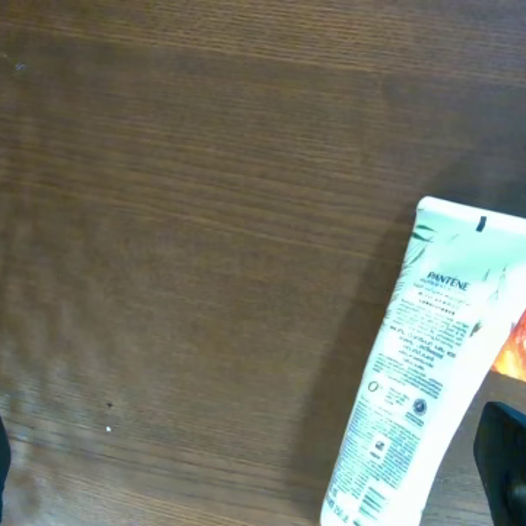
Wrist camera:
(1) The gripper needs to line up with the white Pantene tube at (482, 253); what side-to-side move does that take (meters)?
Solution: That's 0.12 meters right.
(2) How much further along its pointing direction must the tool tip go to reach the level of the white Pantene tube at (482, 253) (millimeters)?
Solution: 139 millimeters along the approach axis.
